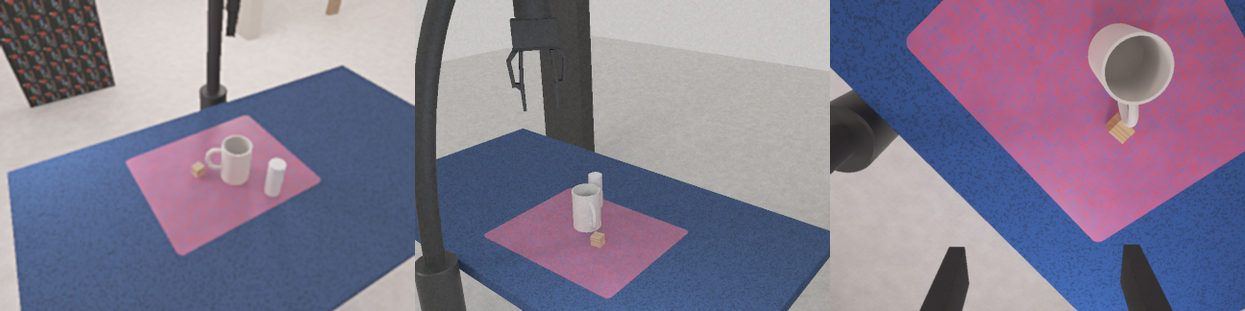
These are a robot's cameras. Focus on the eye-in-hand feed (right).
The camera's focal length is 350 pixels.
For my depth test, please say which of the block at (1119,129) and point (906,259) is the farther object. point (906,259)
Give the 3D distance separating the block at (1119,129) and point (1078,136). 0.056 m
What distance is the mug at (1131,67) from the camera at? 0.408 m
